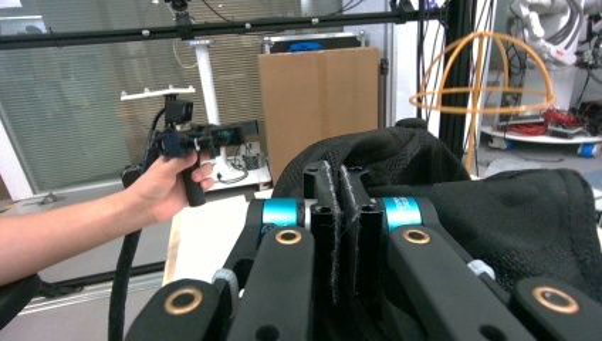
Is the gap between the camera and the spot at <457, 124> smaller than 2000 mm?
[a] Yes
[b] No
a

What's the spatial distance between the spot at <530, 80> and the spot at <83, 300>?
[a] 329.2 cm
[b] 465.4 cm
a

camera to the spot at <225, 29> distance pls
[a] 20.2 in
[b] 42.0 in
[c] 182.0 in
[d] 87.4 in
b

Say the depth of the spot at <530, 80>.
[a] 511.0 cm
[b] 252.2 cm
b

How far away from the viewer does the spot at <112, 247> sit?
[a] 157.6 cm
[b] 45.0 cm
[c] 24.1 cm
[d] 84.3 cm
a

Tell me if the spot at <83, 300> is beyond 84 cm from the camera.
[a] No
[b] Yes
b

